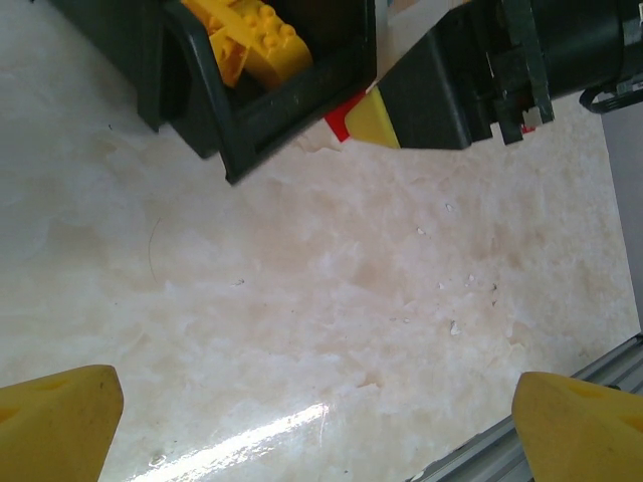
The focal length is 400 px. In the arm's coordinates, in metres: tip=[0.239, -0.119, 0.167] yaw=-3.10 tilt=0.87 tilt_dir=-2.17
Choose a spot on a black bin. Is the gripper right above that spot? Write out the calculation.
Black bin: pixel (153, 39)
Spot straight below the gripper: (154, 350)
Error right in the image ≈ -0.033 m
Error up in the image ≈ 0.126 m
Image right, in the arm's axes = (cos(yaw), sin(yaw)) = (cos(-3.10), sin(-3.10)) = (-0.999, -0.042)
Image up, in the arm's axes = (-sin(yaw), cos(yaw)) = (0.042, -0.999)
Move = error right × image right + error up × image up = -0.033 × (-0.999, -0.042) + 0.126 × (0.042, -0.999) = (0.038, -0.124) m
New position = tip + move = (0.239, -0.119) + (0.038, -0.124) = (0.277, -0.243) m
Distance to move = √(0.038² + (-0.124)²) = 0.130 m
Lined up (within 0.02 m)? 0.130 ≥ 0.02, so no
